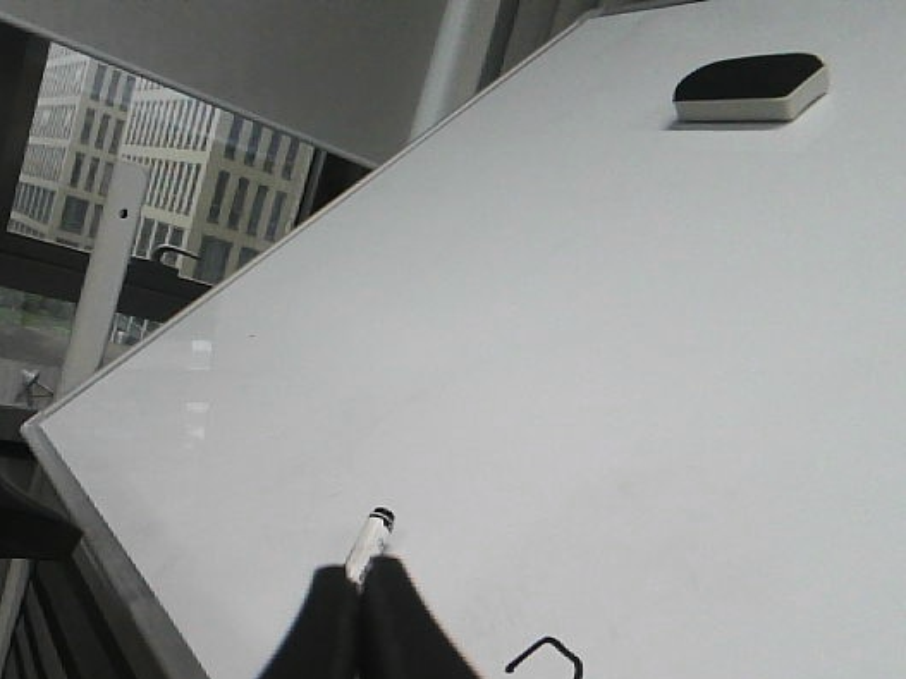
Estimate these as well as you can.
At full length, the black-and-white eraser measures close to 11.7 cm.
